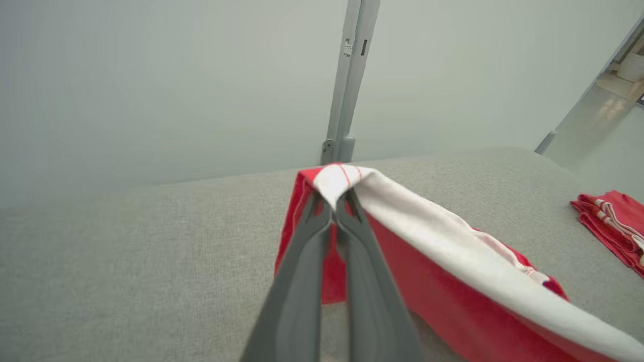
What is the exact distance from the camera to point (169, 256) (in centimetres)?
25.1

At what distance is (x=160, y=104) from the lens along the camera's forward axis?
0.510 m

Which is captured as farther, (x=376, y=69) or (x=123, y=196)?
(x=376, y=69)

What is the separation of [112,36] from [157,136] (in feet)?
0.682

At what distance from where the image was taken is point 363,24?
0.532 meters

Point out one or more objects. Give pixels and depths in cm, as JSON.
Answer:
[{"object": "grey post", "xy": [349, 75], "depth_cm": 60.1}]

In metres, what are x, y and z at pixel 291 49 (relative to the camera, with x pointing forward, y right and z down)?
(0.514, -0.064, -0.261)

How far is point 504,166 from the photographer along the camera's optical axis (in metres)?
0.483

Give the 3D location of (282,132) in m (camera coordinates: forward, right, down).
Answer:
(0.640, -0.103, -0.104)

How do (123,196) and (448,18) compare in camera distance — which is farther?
(448,18)

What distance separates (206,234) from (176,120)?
1.237ft

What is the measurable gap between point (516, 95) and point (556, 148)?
0.459 meters

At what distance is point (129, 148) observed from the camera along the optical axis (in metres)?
0.547

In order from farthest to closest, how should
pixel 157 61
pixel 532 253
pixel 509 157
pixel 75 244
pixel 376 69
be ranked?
pixel 376 69
pixel 509 157
pixel 157 61
pixel 532 253
pixel 75 244

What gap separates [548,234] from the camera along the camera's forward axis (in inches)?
13.51

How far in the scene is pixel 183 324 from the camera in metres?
0.205

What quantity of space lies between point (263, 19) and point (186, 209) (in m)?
0.380

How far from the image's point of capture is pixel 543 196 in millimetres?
414
